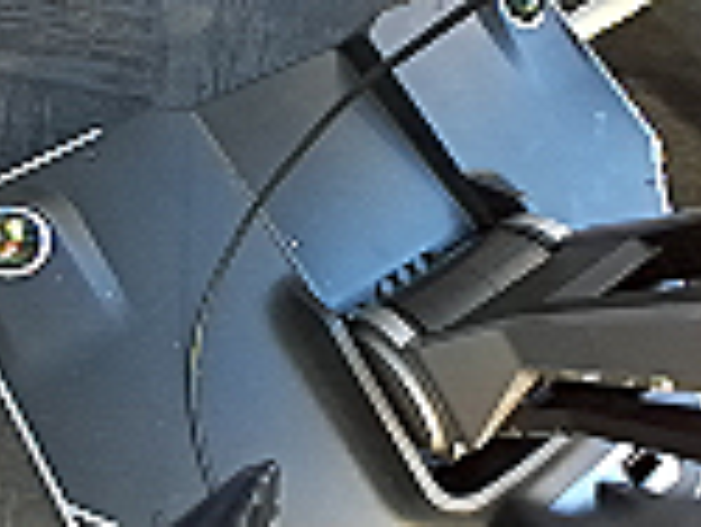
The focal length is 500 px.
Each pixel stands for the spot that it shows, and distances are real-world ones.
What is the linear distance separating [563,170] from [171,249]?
1.264 ft

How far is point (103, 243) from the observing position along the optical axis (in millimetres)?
378

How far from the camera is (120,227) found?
1.262 ft

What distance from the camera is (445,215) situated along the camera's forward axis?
1.619ft

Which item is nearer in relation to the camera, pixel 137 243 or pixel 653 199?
pixel 137 243

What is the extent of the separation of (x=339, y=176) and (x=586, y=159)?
0.259 m

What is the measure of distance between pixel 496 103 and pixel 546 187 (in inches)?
3.90

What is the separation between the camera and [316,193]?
0.467 metres

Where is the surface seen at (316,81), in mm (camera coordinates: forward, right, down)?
(503, -34, -181)

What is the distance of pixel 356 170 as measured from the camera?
18.98 inches

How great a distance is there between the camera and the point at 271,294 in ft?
1.297

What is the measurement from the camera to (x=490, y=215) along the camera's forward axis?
0.491 metres

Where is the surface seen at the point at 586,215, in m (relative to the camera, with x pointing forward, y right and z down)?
(0.507, 0.235, -0.047)

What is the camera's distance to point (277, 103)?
487 mm

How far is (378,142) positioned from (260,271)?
0.611 feet

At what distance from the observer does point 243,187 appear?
0.417m

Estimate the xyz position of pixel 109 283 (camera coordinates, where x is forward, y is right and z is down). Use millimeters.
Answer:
(373, -181, 15)

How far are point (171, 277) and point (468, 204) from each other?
0.285 meters

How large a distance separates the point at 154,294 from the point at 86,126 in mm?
381
